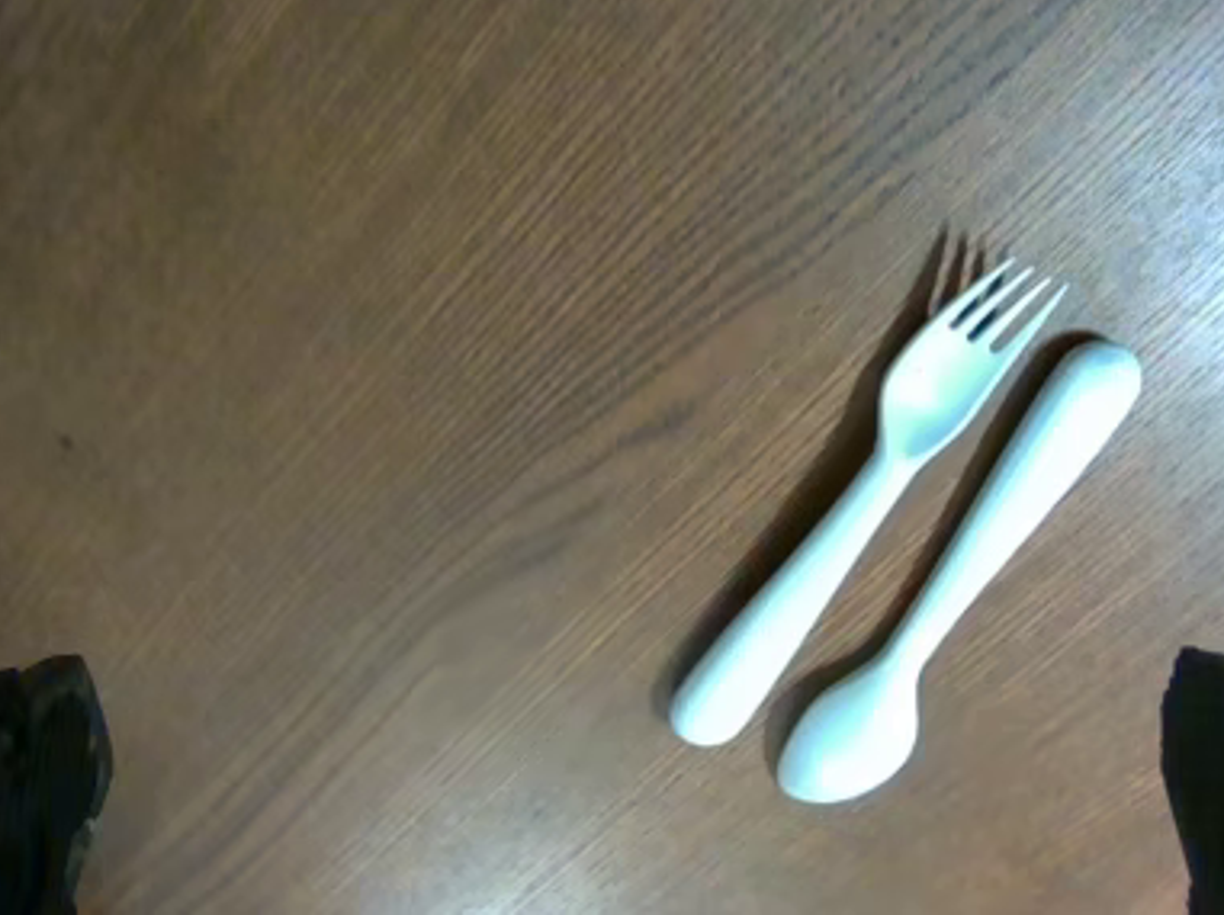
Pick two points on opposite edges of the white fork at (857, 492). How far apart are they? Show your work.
Actual size ≈ 15.6 cm
Edges: (678, 734), (1023, 270)
Apparent size = sqrt((1023 - 678)^2 + (734 - 270)^2) = 578 px
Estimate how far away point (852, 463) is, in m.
0.270
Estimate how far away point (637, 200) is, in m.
0.245
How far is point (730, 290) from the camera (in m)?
0.253
